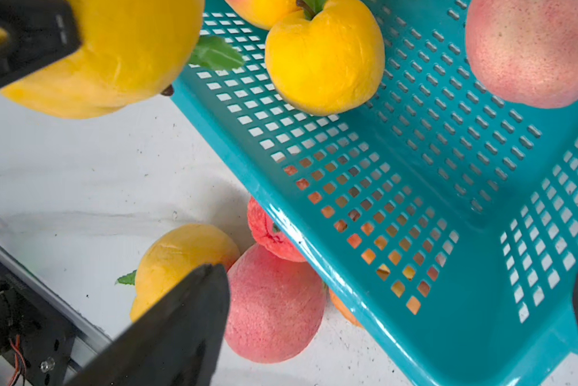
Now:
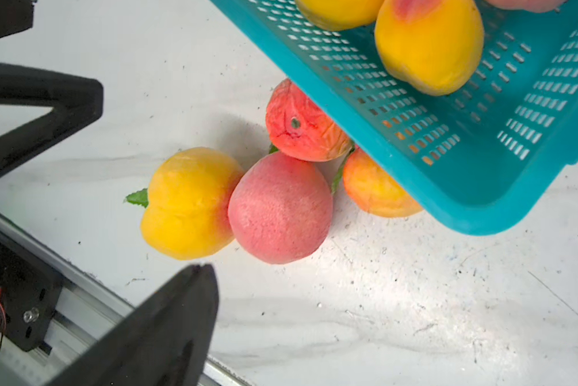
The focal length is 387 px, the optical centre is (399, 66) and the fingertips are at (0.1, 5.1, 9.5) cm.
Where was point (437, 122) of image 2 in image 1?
[435, 216]
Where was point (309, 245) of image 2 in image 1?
[298, 346]
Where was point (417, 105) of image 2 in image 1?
[413, 196]
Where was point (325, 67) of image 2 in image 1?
[302, 182]
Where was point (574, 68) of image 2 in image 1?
out of view
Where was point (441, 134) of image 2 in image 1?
[440, 234]
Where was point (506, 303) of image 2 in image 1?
out of view
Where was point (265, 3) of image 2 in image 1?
[237, 99]
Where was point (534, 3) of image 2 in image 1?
[542, 103]
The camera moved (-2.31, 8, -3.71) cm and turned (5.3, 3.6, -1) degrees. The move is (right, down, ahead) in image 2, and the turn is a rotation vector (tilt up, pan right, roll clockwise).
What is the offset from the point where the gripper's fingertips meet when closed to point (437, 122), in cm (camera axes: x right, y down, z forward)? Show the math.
Same point in image 1: (435, 216)
Lens distortion: small
Corrected for the turn = (435, 216) rotated by (-5.3, -3.6, 1) degrees = (409, 259)
Shift in y = 259 - 122 = 137 px
Pixels from centre = 259 - 66 = 193 px
Depth = (focal length * move down - pixels from centre * move ahead) / shift = (387 * 8 - 193 * (-3.71)) / 137 = (3096 - (-716.03)) / 137 = 3812.03 / 137 = 27.8 cm
Right of the camera: about 2.7 cm
Down from the camera: about 3.7 cm
From the fingertips = (right, down, depth) - fingertips = (2.7, 3.7, 27.8) - (0.1, 5.1, 9.5) = (2.6, -1.4, 18.3) cm
Would the fingertips close on that exact spot? no
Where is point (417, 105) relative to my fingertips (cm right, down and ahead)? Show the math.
Same point in image 1: (413, 196)
Lens distortion: small
Corrected for the turn = (413, 196) rotated by (-5.3, -3.6, 1) degrees = (386, 237)
Shift in y = 237 - 105 = 132 px
Pixels from centre = 237 - 66 = 171 px
Depth = (focal length * move down - pixels from centre * move ahead) / shift = (387 * 8 - 171 * (-3.71)) / 132 = (3096 - (-634.41)) / 132 = 3730.41 / 132 = 28.3 cm
Right of the camera: about 1.3 cm
Down from the camera: about 2.7 cm
From the fingertips = (right, down, depth) - fingertips = (1.3, 2.7, 28.3) - (0.1, 5.1, 9.5) = (1.2, -2.4, 18.8) cm
Would the fingertips close on that exact spot? no
